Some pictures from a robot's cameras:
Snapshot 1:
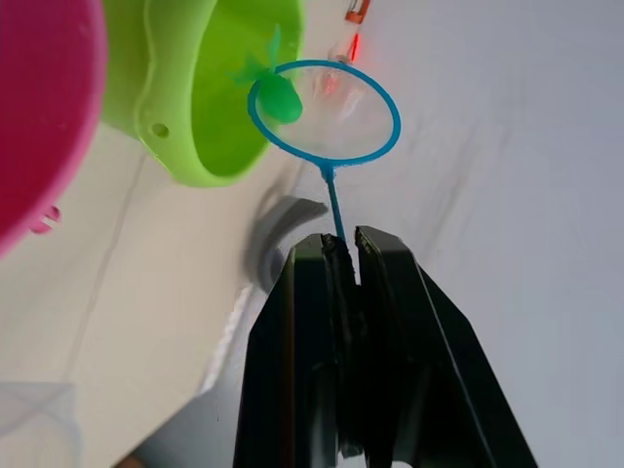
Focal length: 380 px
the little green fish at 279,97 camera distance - 18 cm.
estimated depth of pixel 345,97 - 20 cm.
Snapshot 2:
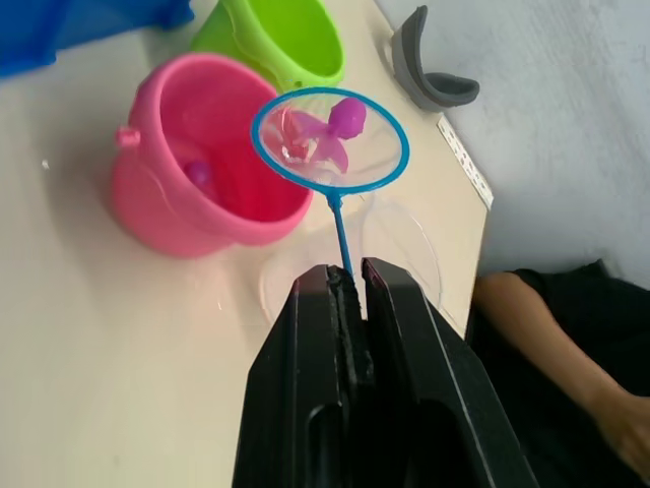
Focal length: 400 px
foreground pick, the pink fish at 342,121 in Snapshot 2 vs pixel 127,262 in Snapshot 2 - The pink fish at 342,121 in Snapshot 2.
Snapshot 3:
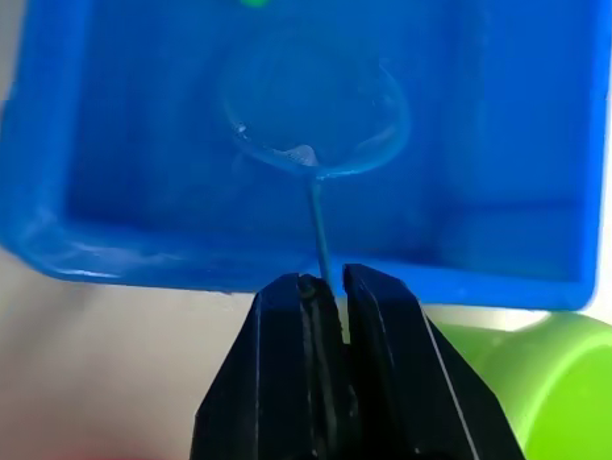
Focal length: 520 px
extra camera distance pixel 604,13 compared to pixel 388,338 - 15 cm.
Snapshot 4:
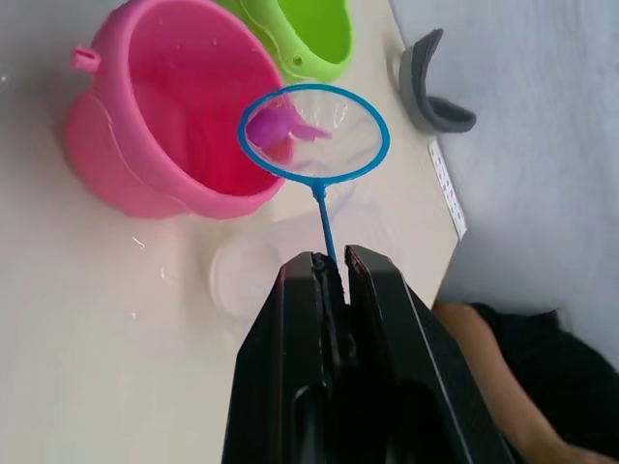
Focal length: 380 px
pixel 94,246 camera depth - 24 cm.
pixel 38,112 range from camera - 22 cm.
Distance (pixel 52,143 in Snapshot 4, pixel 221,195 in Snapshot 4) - 12 cm.
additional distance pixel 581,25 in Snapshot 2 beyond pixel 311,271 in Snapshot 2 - 54 cm.
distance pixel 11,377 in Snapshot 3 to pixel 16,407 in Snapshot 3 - 1 cm.
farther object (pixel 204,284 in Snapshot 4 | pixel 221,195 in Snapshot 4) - Pixel 204,284 in Snapshot 4.
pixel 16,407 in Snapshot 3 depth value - 17 cm.
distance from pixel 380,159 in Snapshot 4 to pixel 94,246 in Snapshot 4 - 18 cm.
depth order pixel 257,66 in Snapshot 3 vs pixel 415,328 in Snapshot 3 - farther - Pixel 257,66 in Snapshot 3.
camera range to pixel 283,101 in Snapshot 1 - 19 cm.
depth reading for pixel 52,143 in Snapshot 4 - 23 cm.
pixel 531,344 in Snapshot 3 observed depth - 18 cm.
